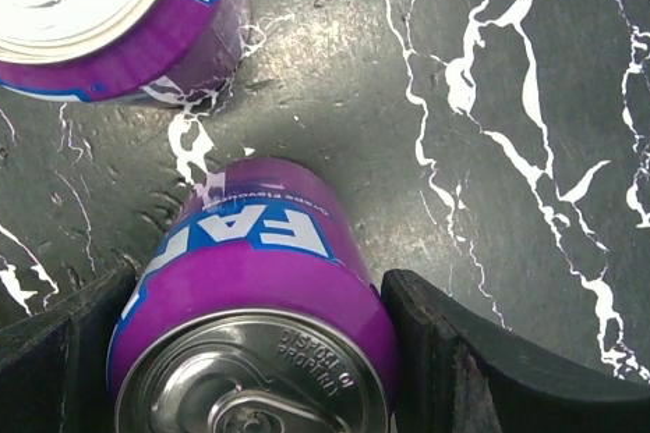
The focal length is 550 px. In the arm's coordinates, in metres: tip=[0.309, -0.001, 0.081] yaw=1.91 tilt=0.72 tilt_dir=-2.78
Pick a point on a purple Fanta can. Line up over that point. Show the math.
Purple Fanta can: at (253, 352)
Where the gripper would land: (262, 279)
Error right in the picture ≈ 0.000 m
Error up in the picture ≈ 0.001 m
Picture right, in the arm's axes = (cos(yaw), sin(yaw)) = (cos(1.91), sin(1.91)) = (-0.333, 0.943)
Picture up, in the arm's axes = (-sin(yaw), cos(yaw)) = (-0.943, -0.333)
Move = error right × picture right + error up × picture up = 0.000 × (-0.333, 0.943) + 0.001 × (-0.943, -0.333) = (-0.001, 0.000) m
Goal = tip + move = (0.309, -0.001) + (-0.001, 0.000) = (0.308, -0.001) m
Distance to move = √((-0.001)² + 0.000²) = 0.001 m
Lined up before the move (within 0.02 m)? 0.001 < 0.02, so yes
